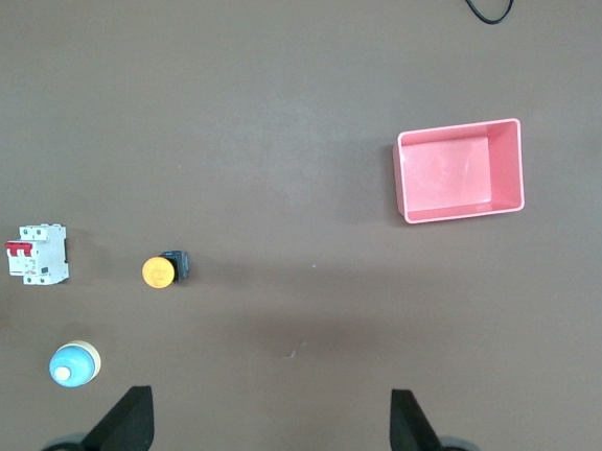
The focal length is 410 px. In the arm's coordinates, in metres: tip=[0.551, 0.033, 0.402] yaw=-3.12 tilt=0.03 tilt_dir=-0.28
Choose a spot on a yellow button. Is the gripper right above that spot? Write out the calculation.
Yellow button: at (157, 270)
Going straight down, the gripper lands at: (299, 263)
Offset right in the image ≈ -0.172 m
Offset up in the image ≈ 0.004 m
Image right, in the arm's axes = (cos(yaw), sin(yaw)) = (cos(-3.12), sin(-3.12)) = (-1.000, -0.022)
Image up, in the arm's axes = (-sin(yaw), cos(yaw)) = (0.022, -1.000)
Move = offset right × image right + offset up × image up = -0.172 × (-1.000, -0.022) + 0.004 × (0.022, -1.000) = (0.172, 0.000) m
Target = tip + move = (0.551, 0.033) + (0.172, 0.000) = (0.723, 0.033) m
Distance to move = √(0.172² + 0.000²) = 0.172 m
Lined up (within 0.02 m)? 0.172 ≥ 0.02, so no
